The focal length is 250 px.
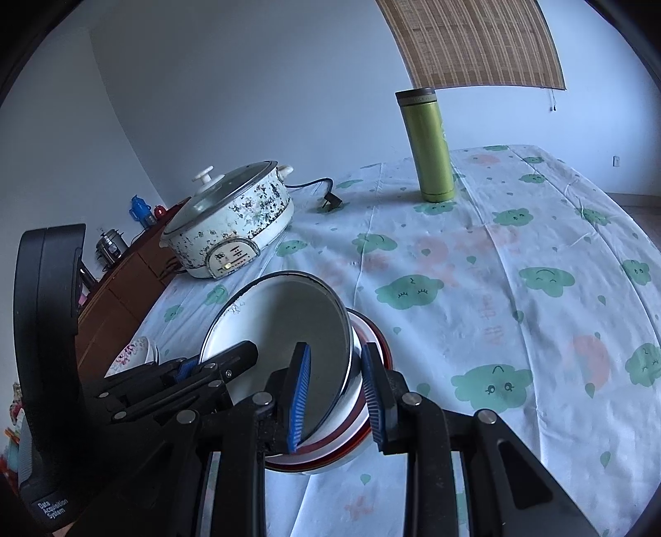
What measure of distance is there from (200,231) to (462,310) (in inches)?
15.31

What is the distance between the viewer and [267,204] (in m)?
0.417

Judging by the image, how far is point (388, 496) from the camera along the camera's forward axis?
12.5 centimetres

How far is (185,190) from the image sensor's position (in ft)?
6.858

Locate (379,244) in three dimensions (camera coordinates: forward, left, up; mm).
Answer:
(336, -62, 54)

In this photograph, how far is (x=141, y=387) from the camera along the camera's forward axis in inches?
4.48

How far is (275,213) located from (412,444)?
0.432 metres

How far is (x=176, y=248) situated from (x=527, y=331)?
1.725 feet

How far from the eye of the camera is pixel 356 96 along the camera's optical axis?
1311 millimetres

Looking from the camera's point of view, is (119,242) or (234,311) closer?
(234,311)

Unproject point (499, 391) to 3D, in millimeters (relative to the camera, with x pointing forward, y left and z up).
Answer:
(150, -127, -81)

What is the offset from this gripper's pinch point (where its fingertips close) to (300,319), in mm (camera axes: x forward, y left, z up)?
(35, 22, 13)

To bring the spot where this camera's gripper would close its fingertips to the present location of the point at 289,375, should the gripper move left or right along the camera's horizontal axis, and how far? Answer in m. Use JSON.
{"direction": "left", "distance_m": 0.018}

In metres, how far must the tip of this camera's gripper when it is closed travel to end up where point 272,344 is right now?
0.061

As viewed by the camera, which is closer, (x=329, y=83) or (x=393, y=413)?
(x=393, y=413)

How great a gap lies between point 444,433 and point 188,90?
94.45 inches

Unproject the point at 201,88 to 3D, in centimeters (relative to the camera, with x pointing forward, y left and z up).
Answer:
(134.3, 103.1, 154.3)

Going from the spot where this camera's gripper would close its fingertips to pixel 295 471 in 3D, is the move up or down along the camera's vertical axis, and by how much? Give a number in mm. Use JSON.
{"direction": "down", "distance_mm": 65}

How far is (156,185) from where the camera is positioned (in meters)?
2.087

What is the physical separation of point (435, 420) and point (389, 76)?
176.8 centimetres

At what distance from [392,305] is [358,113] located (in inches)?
63.89

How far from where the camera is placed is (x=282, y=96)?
4.516ft

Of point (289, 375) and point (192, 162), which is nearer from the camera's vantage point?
point (289, 375)

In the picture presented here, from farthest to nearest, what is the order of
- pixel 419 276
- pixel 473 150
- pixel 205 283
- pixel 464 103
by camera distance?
pixel 464 103, pixel 473 150, pixel 205 283, pixel 419 276

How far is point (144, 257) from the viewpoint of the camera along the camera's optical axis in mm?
1662

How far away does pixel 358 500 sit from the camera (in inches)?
5.09

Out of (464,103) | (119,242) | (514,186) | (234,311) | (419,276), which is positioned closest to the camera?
(234,311)
